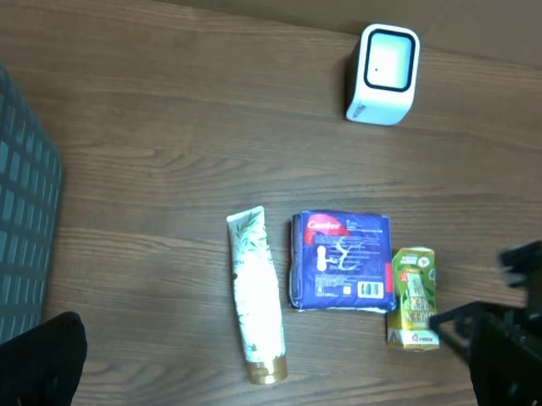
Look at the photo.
the tube_width: 5 cm
est. length of the tube: 21 cm
the tube depth estimate: 45 cm
